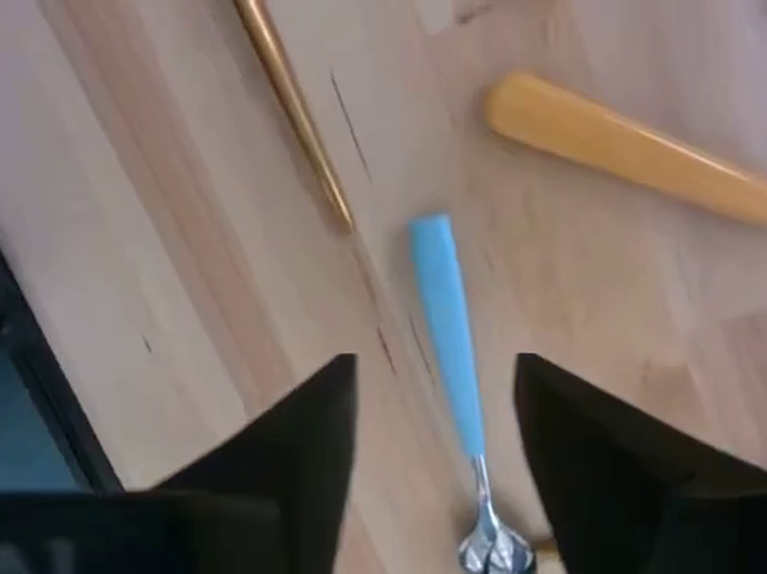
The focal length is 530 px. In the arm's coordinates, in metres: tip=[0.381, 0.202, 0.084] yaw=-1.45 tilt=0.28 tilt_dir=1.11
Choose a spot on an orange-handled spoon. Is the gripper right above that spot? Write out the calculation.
Orange-handled spoon: at (646, 156)
Where the gripper would land: (482, 294)
Error right in the picture ≈ 0.048 m
Error up in the picture ≈ 0.048 m
Picture right, in the arm's axes = (cos(yaw), sin(yaw)) = (cos(-1.45), sin(-1.45)) = (0.121, -0.993)
Picture up, in the arm's axes = (-sin(yaw), cos(yaw)) = (0.993, 0.121)
Move = error right * picture right + error up * picture up = 0.048 * (0.121, -0.993) + 0.048 * (0.993, 0.121) = (0.053, -0.042) m
Target = tip + move = (0.381, 0.202) + (0.053, -0.042) = (0.434, 0.160) m
Distance to move = sqrt(0.053^2 + (-0.042)^2) = 0.068 m
Lined up (within 0.02 m)? 0.068 >= 0.02, so no
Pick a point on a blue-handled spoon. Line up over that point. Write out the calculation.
Blue-handled spoon: at (450, 350)
Where the gripper would land: (482, 294)
Error right in the picture ≈ -0.010 m
Error up in the picture ≈ -0.019 m
Picture right, in the arm's axes = (cos(yaw), sin(yaw)) = (cos(-1.45), sin(-1.45)) = (0.121, -0.993)
Picture up, in the arm's axes = (-sin(yaw), cos(yaw)) = (0.993, 0.121)
Move = error right * picture right + error up * picture up = -0.010 * (0.121, -0.993) + (-0.019) * (0.993, 0.121) = (-0.020, 0.008) m
Target = tip + move = (0.381, 0.202) + (-0.020, 0.008) = (0.361, 0.210) m
Distance to move = sqrt((-0.020)^2 + 0.008^2) = 0.022 m
Lined up before moving (within 0.02 m)? 0.022 >= 0.02, so no
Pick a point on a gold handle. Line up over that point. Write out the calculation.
Gold handle: at (295, 115)
Where the gripper would land: (482, 294)
Error right in the picture ≈ -0.065 m
Error up in the picture ≈ 0.060 m
Picture right, in the arm's axes = (cos(yaw), sin(yaw)) = (cos(-1.45), sin(-1.45)) = (0.121, -0.993)
Picture up, in the arm's axes = (-sin(yaw), cos(yaw)) = (0.993, 0.121)
Move = error right * picture right + error up * picture up = -0.065 * (0.121, -0.993) + 0.060 * (0.993, 0.121) = (0.052, 0.072) m
Target = tip + move = (0.381, 0.202) + (0.052, 0.072) = (0.433, 0.274) m
Distance to move = sqrt(0.052^2 + 0.072^2) = 0.089 m
Lined up before moving (within 0.02 m)? 0.089 >= 0.02, so no
